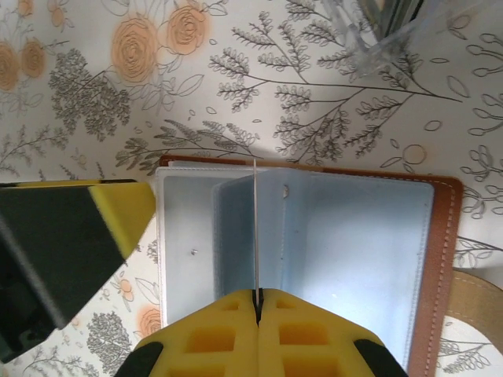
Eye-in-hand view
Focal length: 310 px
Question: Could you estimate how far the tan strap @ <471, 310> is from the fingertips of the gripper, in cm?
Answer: 10.3

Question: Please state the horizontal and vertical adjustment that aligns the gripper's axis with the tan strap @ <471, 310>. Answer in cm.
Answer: 9.4 to the right / 3.3 down

